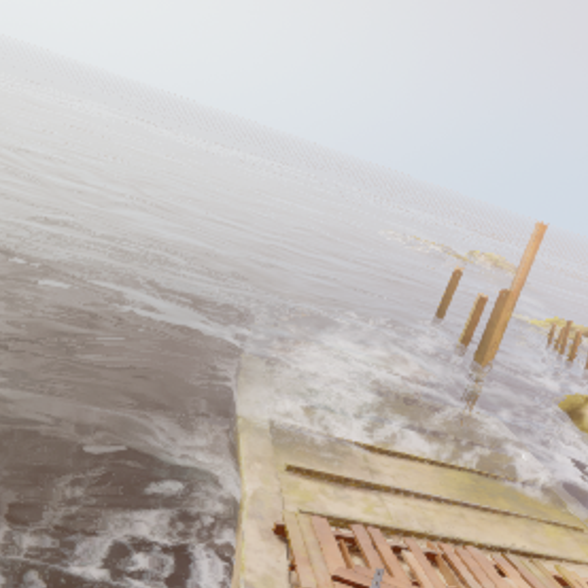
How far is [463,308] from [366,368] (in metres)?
19.6

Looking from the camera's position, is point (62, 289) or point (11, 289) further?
point (62, 289)

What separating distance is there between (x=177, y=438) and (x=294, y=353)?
599 centimetres

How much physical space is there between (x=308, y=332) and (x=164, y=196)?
2337 centimetres

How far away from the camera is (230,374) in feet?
57.5

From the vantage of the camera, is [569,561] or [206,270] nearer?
[569,561]

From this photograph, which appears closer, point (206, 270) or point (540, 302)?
point (206, 270)

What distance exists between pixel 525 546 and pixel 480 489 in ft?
7.04

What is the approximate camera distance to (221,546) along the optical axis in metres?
9.79

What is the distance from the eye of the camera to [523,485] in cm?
1349

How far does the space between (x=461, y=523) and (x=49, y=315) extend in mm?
11624

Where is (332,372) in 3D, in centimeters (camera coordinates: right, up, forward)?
(112, -208, 1795)

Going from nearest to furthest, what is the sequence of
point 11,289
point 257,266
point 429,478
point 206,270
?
point 429,478
point 11,289
point 206,270
point 257,266

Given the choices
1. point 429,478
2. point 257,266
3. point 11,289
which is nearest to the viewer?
point 429,478

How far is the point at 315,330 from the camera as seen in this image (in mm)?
23886

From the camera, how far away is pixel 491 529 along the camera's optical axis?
434 inches

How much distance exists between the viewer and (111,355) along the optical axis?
54.4 feet

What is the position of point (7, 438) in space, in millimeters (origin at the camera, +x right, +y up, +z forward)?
(-4504, -2339, 11821)

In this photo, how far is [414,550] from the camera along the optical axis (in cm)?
922

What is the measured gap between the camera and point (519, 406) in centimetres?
2219

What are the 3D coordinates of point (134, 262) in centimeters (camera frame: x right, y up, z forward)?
(-548, 113, 2548)

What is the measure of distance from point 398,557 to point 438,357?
651 inches

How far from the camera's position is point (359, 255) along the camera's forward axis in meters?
44.7
